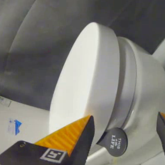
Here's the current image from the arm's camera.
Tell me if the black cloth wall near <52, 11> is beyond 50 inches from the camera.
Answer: Nope
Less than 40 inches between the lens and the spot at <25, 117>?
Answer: Yep
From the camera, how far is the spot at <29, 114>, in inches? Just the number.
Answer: 21.5
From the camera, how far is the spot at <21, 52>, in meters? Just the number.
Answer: 0.693
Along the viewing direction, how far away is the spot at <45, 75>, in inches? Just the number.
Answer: 31.4
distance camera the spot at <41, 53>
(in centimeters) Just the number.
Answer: 70.2
